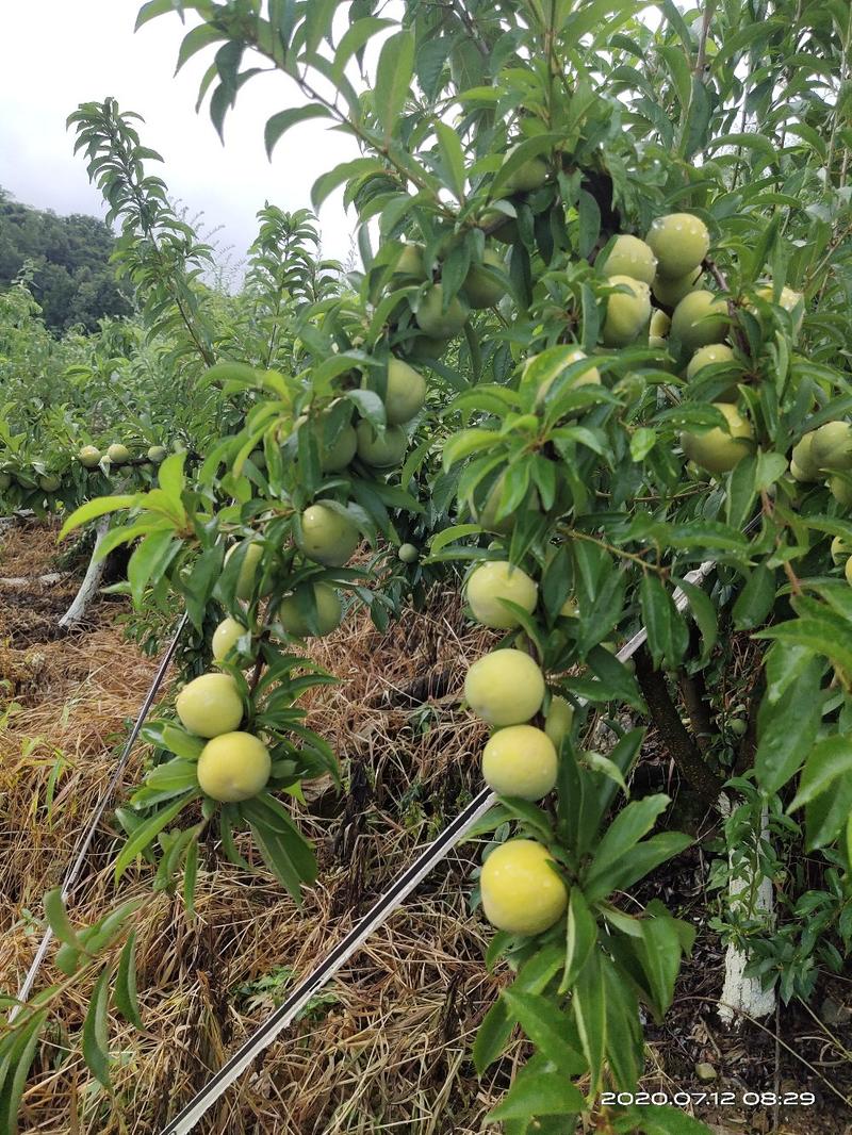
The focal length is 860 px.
The true width of the green leaf at (788,729) is 3.6 centimeters.
Taking depth into account, the green leaf at (788,729) and the ripening yellow plum at (522,888) are 19.1 centimeters apart.
The ripening yellow plum at (522,888) is approximately 5.2 centimeters in width.
